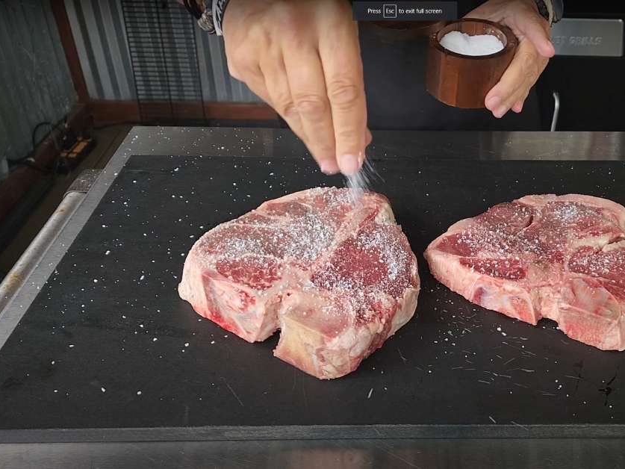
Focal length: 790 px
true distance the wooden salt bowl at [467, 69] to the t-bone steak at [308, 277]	233 millimetres
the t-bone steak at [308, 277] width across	213 millimetres
